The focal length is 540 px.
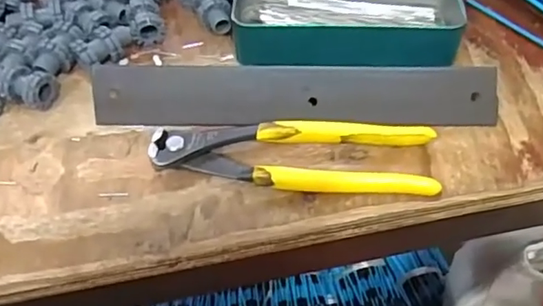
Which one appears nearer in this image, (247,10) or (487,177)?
(487,177)

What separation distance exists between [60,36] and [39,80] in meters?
0.042

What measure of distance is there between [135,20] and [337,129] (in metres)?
0.162

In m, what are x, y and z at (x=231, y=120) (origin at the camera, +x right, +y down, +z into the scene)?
(-0.025, -0.020, 0.340)

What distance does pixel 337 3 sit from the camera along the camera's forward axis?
1.318 ft

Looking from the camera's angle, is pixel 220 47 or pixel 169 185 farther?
pixel 220 47

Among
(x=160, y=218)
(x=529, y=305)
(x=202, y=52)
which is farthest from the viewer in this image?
(x=529, y=305)

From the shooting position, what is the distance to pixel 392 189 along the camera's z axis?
0.985 feet

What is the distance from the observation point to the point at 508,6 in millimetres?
402

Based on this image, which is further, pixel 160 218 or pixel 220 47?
pixel 220 47

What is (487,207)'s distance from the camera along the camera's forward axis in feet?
1.010

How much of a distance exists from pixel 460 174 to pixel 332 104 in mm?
89

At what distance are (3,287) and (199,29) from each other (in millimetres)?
214

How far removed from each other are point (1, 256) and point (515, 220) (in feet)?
0.999

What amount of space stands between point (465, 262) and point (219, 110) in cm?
54.8

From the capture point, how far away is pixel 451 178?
31.0cm

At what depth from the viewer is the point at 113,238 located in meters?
0.294

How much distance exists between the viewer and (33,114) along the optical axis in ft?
1.158

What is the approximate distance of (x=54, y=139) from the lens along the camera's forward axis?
34.2 centimetres

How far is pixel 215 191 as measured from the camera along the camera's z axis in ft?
1.019

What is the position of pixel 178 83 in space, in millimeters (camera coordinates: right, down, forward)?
(-58, -43, 339)

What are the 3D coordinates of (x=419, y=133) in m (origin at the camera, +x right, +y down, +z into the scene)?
(0.089, -0.012, 0.317)

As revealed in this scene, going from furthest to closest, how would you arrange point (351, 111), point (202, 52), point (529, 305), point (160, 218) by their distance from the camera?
1. point (529, 305)
2. point (202, 52)
3. point (351, 111)
4. point (160, 218)
